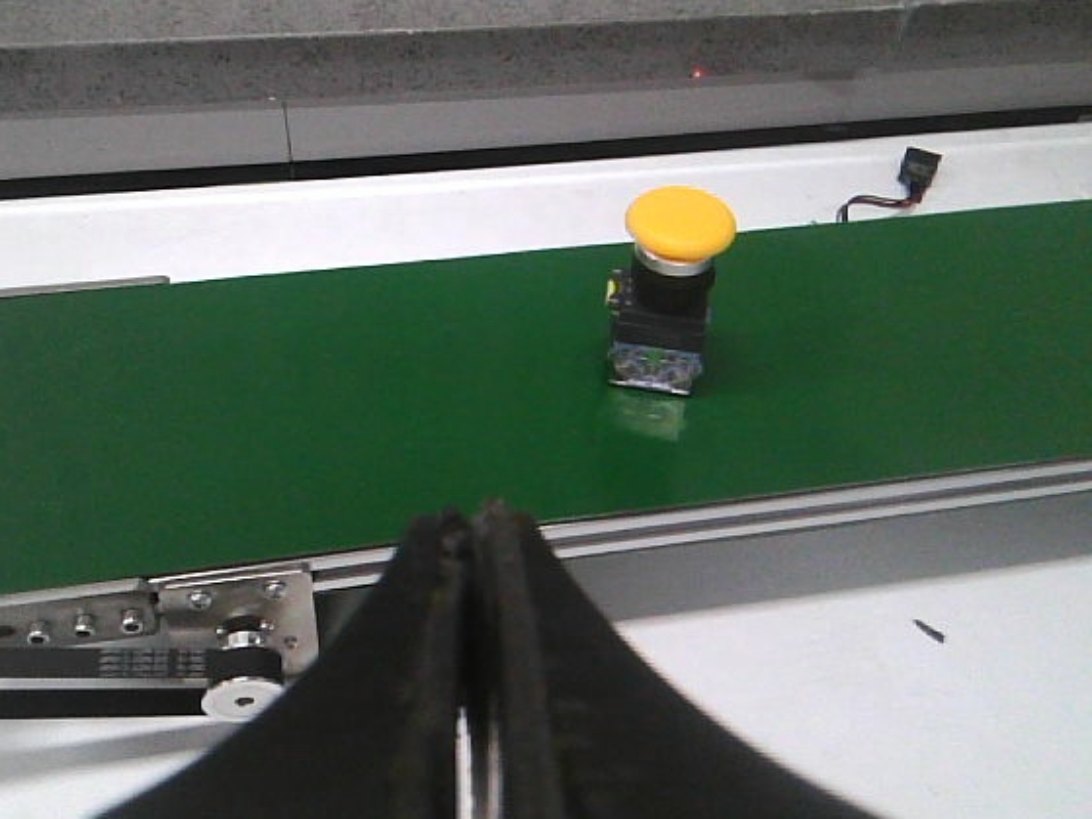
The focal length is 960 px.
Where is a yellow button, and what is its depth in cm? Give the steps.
Pixel: (682, 223)
Opposite edges: (628, 224), (735, 224)
Size in pixels = 735 - 628 = 107 px
Real size ≈ 3.7 cm
Distance from the camera = focal length * real size / size in pixels = 960 * 3.7 / 107 = 33.2 cm
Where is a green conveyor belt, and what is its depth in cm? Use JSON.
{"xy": [256, 419], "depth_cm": 36.0}
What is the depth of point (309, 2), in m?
0.551
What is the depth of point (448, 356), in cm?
38.6
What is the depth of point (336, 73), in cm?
54.1
